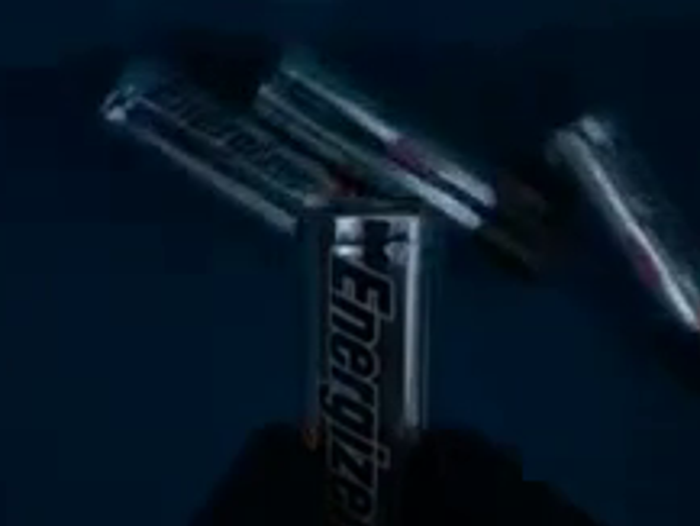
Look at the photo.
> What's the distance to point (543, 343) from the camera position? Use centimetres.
It's 17.3 cm away.
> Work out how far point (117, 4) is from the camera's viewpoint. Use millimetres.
It's 152 mm away.
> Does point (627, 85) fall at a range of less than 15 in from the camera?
yes
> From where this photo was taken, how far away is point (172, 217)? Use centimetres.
Close to 15.8 cm.
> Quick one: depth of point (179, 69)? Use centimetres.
The camera is 15.5 cm from point (179, 69).
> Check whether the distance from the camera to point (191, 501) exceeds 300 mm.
no
